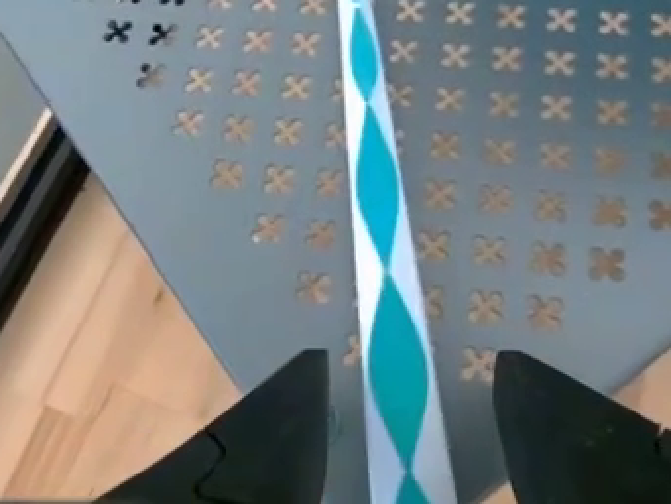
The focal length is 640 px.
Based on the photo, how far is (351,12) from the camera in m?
0.141

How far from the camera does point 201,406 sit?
26.9cm

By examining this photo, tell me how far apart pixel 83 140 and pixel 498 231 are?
0.299 feet

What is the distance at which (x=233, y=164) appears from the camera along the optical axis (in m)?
0.136

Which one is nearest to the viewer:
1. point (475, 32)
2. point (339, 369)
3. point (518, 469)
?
point (518, 469)

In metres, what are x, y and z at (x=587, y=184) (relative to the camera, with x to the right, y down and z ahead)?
(0.050, -0.013, 0.125)

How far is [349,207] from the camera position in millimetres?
127

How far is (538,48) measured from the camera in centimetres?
13.5

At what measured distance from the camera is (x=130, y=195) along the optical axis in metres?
0.136

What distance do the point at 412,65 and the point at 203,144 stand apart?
0.048 meters

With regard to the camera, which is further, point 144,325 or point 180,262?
point 144,325

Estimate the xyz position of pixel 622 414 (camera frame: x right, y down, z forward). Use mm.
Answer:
(36, 20, 77)

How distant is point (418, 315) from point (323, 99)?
5.3 cm

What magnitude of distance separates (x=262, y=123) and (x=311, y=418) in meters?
0.073

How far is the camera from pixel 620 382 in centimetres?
11.3

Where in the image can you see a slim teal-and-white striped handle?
(390, 310)

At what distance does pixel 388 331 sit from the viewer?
4.44 inches

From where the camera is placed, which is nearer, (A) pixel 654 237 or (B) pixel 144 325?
(A) pixel 654 237
